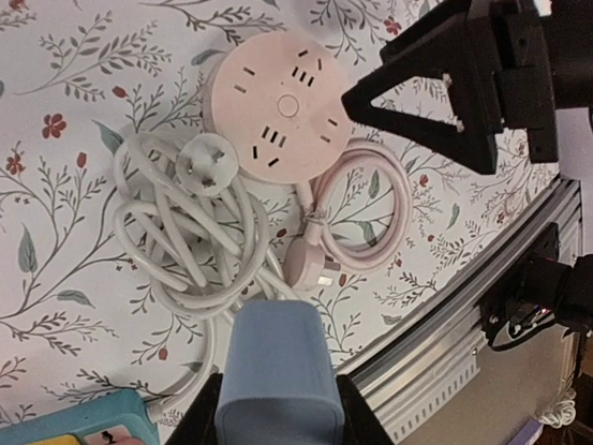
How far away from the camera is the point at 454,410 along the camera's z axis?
42.1 cm

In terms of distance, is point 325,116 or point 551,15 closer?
point 551,15

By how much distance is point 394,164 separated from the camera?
0.976 ft

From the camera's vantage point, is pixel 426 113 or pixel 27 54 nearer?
pixel 27 54

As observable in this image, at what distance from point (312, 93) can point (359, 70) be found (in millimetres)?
72

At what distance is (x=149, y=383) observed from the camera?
243mm

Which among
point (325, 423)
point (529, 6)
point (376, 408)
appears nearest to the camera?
point (325, 423)

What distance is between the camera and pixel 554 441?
2181mm

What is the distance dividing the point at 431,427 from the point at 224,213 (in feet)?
1.273

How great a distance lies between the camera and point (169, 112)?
8.65 inches

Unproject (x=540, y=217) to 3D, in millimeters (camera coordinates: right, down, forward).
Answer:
(343, -3, 436)

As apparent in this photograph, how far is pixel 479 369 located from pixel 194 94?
0.470 metres

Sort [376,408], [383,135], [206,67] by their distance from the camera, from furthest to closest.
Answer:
[376,408]
[383,135]
[206,67]

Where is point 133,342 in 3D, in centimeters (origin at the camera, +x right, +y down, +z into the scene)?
(-11.5, 8.7, 23.4)

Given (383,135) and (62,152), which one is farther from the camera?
(383,135)

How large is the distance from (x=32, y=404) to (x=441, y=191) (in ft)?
1.313

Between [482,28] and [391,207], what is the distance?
213 mm

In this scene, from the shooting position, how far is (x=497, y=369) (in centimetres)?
45.1

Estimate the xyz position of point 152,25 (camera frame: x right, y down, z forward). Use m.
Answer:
(-0.094, -0.129, 0.203)

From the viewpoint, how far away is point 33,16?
0.166m

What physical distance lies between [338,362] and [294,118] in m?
0.218

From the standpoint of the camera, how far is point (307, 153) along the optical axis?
23.5cm

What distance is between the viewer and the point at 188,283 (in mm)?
218
